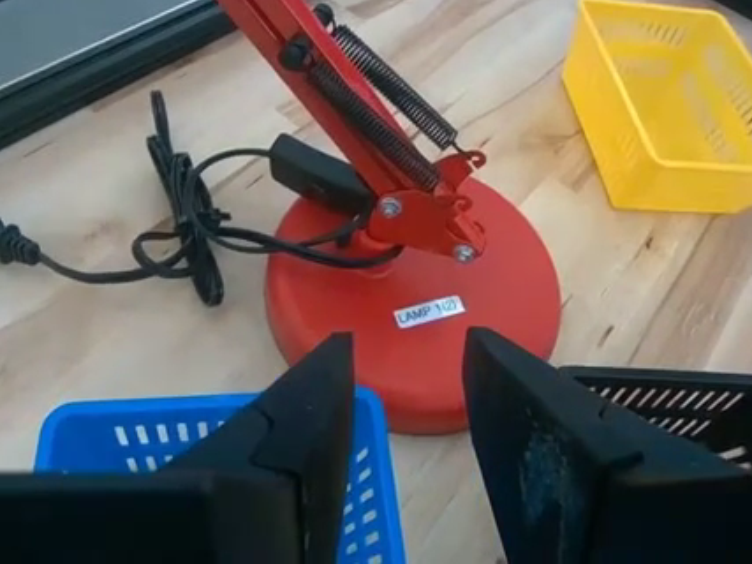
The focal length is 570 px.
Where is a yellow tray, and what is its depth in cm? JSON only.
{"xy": [701, 147], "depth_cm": 39.9}
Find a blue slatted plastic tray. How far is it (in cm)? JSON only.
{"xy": [103, 434], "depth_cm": 19.6}
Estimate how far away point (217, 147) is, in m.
0.335
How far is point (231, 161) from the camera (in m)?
0.331
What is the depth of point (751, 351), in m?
0.312
